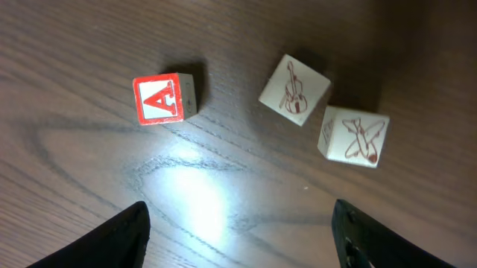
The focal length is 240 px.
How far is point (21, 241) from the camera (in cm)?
22.1
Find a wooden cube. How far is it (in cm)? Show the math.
Location: (165, 93)
Edges: (136, 102), (194, 95)
Apparent size = sqrt((194 - 136)^2 + (102 - 95)^2) = 58 px
Physical size: about 3.8 cm
Distance from the camera = focal length * physical size / apparent size = 240 * 3.8 / 58 = 15.7 cm
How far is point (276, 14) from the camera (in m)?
0.16
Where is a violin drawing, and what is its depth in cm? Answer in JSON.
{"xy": [294, 100], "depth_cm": 13.8}
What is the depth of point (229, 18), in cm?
16.2
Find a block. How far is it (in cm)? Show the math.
Location: (297, 85)
Edges: (280, 113), (308, 67)
Apparent size = sqrt((308 - 280)^2 + (113 - 67)^2) = 54 px
Physical size: about 3.0 cm
Distance from the camera = focal length * physical size / apparent size = 240 * 3.0 / 54 = 13.3 cm
